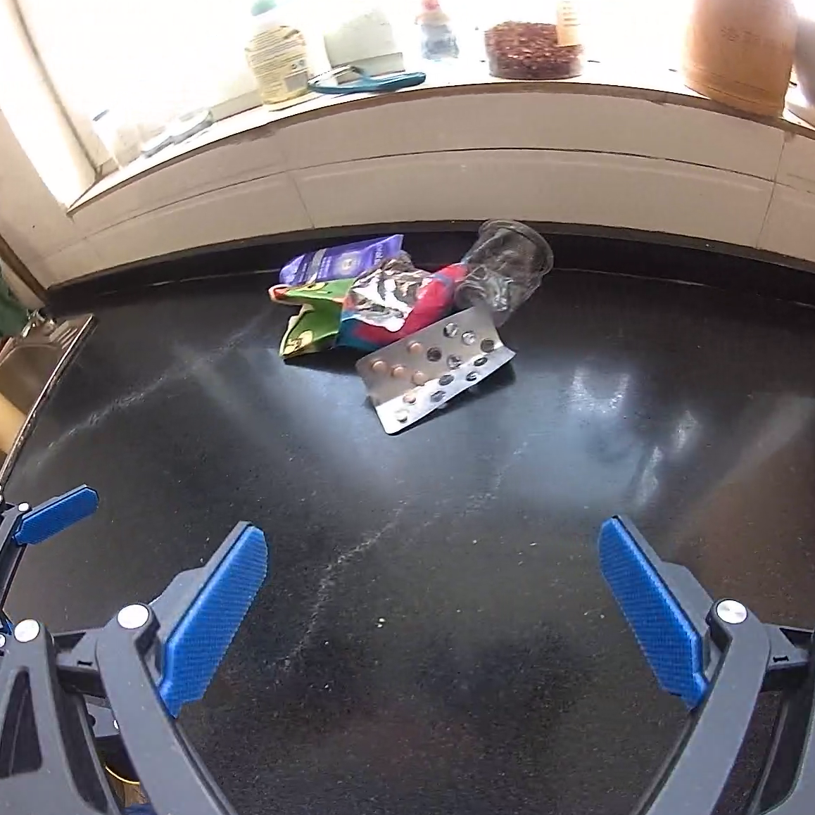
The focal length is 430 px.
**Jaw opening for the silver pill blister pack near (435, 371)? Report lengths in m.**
0.056m

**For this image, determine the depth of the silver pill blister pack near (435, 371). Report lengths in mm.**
327mm

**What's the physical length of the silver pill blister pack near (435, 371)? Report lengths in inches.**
4.4in

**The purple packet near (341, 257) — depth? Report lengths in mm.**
384mm

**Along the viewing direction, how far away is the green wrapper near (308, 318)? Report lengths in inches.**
14.6in

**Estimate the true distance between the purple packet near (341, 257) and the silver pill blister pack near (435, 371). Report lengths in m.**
0.154m

